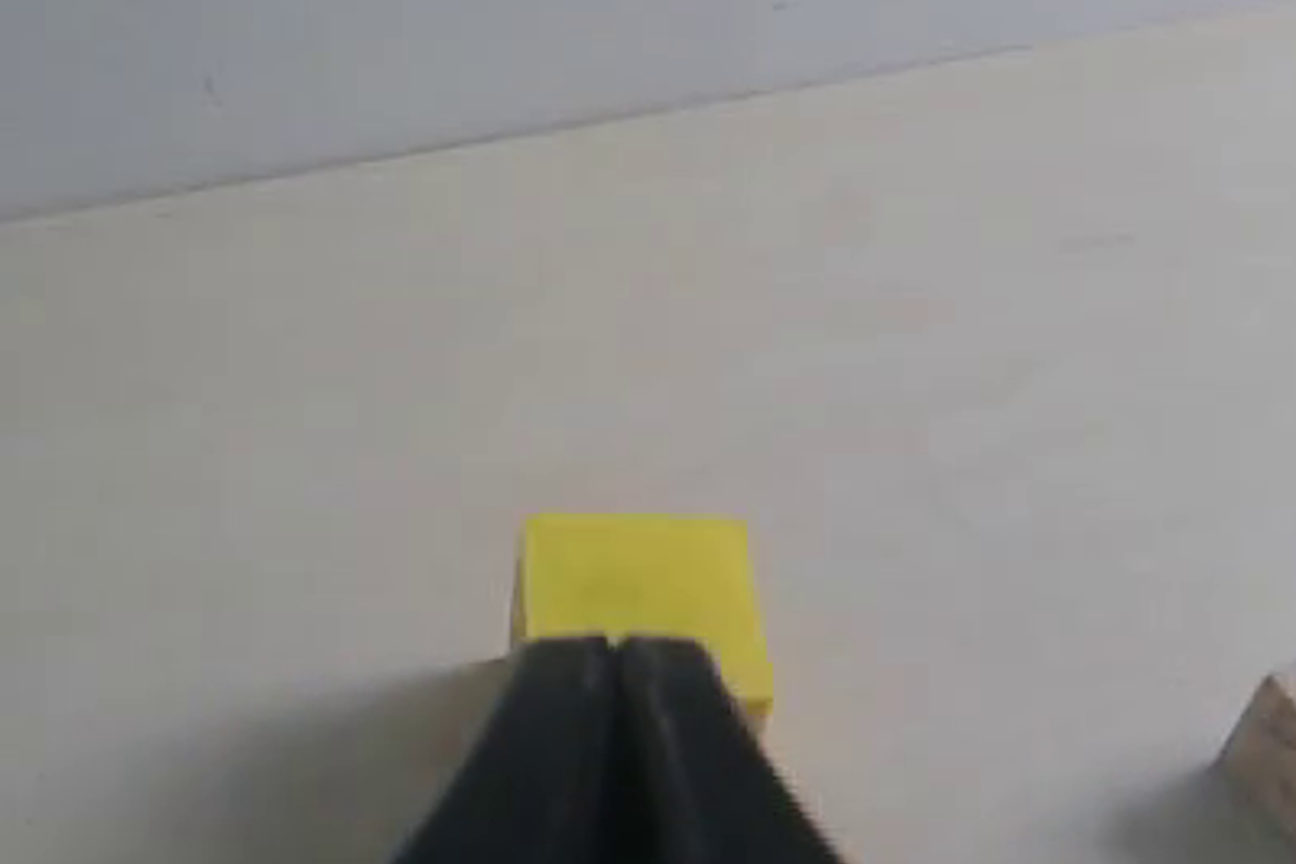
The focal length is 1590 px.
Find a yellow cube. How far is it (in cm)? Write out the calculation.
Pixel: (612, 579)
Edges: (514, 598), (759, 624)
Apparent size = √((759 − 514)² + (624 − 598)²) = 246 px
True size ≈ 6.3 cm
Depth = focal length × true size / apparent size = 1590 × 6.3 / 246 = 40.7 cm
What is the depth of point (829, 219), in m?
0.65
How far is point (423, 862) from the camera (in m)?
0.08
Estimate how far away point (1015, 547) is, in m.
0.52
